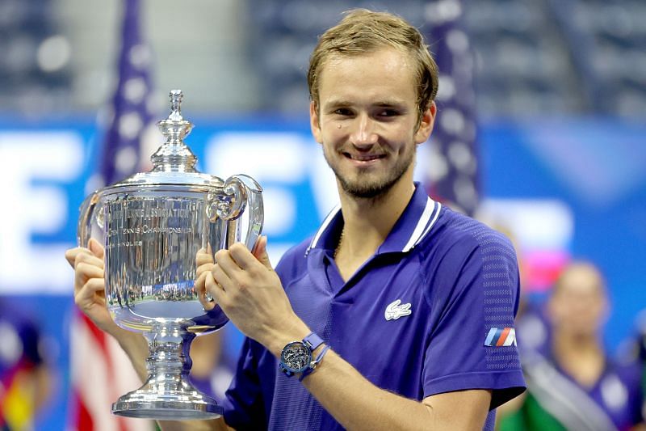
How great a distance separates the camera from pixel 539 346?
1037cm

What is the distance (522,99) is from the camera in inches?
736

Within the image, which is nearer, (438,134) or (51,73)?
(438,134)

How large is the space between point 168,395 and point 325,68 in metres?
0.63

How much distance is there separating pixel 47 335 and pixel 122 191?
24.2 feet

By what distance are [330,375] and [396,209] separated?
0.61 m

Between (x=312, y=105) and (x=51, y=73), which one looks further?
(x=51, y=73)

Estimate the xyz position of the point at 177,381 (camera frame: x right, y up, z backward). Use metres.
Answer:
(-0.26, -0.29, -3.76)

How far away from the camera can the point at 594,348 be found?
10.4 metres

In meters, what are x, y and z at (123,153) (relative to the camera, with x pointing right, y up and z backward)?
(-0.89, 0.28, -9.48)

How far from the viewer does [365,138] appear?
3525 millimetres

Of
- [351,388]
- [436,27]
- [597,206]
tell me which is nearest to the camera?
[351,388]

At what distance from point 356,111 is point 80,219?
0.75 m

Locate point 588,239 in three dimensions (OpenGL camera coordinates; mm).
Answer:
(1421, -130, -11359)

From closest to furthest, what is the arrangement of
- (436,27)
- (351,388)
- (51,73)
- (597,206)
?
(351,388), (436,27), (597,206), (51,73)

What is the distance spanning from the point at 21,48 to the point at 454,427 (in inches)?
639

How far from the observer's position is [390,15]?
382cm

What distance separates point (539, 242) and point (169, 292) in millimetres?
7780

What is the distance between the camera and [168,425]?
3975 mm

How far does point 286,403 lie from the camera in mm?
3793

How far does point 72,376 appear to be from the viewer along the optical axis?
1028cm

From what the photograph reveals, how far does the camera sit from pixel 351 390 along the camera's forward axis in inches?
128
